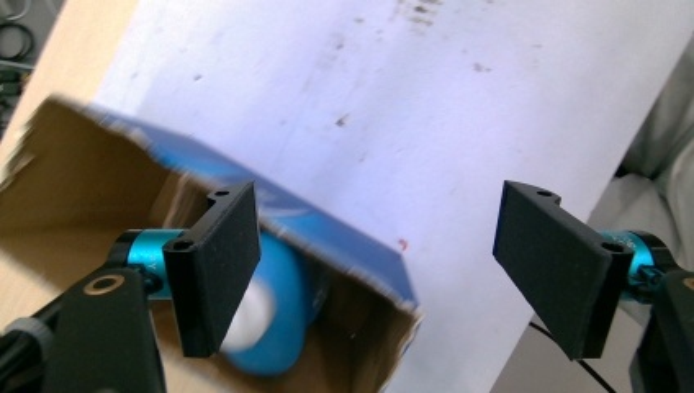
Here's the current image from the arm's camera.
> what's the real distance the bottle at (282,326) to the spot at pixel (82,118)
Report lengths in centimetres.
19.2 centimetres
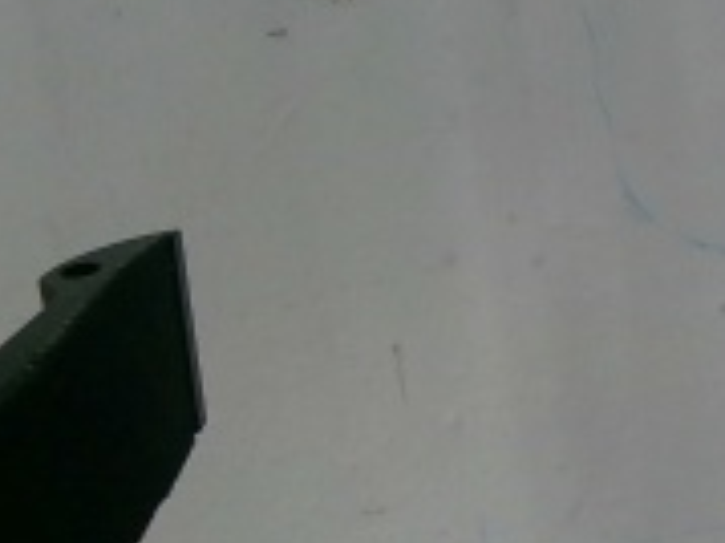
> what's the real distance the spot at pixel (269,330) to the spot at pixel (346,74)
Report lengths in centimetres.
6.8 centimetres
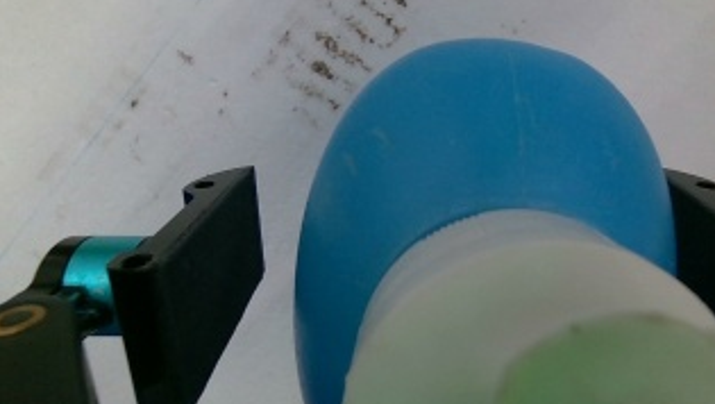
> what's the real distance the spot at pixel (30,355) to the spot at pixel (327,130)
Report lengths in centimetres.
16.8 centimetres
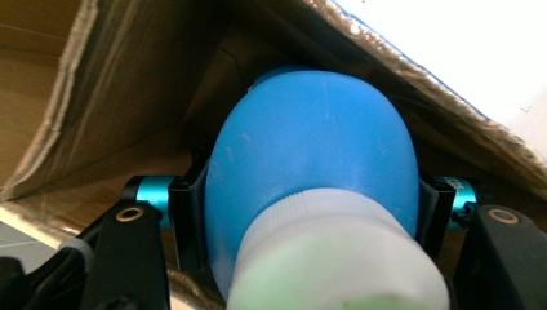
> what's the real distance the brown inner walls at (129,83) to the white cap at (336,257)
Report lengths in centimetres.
10.0 centimetres
